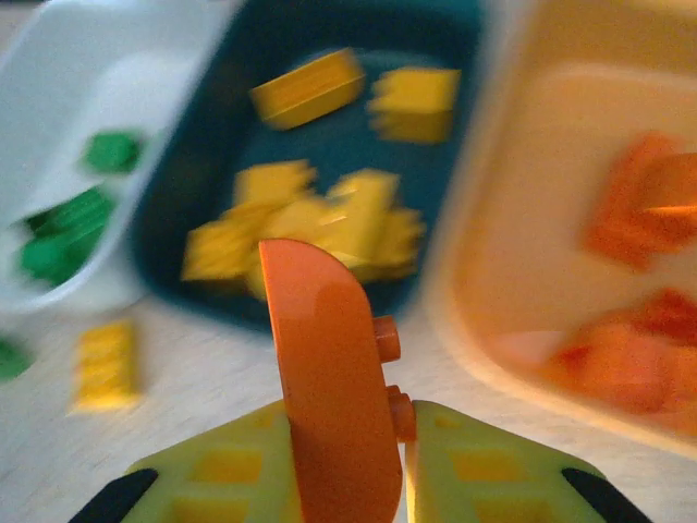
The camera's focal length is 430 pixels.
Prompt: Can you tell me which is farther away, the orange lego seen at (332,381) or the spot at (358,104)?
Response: spot at (358,104)

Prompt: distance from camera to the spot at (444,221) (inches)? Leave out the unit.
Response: 7.7

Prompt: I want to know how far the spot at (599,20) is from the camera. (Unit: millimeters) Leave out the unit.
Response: 255

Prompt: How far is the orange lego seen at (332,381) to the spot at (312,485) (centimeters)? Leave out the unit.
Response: 1.8

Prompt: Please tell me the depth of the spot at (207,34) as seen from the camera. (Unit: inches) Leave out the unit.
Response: 12.8

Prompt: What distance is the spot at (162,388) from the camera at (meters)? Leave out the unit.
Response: 0.262

